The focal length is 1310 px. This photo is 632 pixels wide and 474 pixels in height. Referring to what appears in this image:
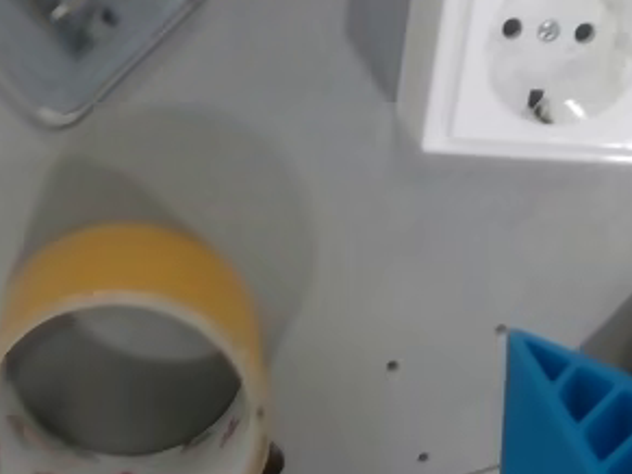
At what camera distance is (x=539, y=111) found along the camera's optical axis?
1.147 ft

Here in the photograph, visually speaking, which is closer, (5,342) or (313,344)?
(5,342)

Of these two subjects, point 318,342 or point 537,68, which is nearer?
point 537,68

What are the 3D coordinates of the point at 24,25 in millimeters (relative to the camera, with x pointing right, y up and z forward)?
(-79, 57, 359)

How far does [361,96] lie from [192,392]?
10.9cm

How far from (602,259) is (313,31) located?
0.381 ft

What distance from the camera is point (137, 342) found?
41.1 centimetres

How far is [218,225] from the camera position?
400 millimetres

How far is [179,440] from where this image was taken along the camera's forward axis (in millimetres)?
425

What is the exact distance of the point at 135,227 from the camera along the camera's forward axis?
395 mm

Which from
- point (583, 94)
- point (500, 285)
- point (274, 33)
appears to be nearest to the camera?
point (583, 94)

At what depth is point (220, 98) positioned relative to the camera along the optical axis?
15.18 inches

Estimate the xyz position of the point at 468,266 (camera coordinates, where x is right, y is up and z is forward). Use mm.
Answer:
(47, -9, 413)

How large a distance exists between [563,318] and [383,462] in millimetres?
75

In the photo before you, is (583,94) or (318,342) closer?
(583,94)

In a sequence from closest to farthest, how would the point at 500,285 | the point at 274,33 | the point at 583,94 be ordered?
1. the point at 583,94
2. the point at 274,33
3. the point at 500,285

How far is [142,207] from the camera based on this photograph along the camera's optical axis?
39.5 centimetres

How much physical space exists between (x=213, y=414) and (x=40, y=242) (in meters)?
0.08

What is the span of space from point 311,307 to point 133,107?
8.4 cm

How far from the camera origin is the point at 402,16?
38.2 cm

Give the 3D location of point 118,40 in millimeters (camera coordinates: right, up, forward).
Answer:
(-54, 53, 362)

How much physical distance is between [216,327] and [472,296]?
9.8 centimetres

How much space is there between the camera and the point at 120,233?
388 millimetres
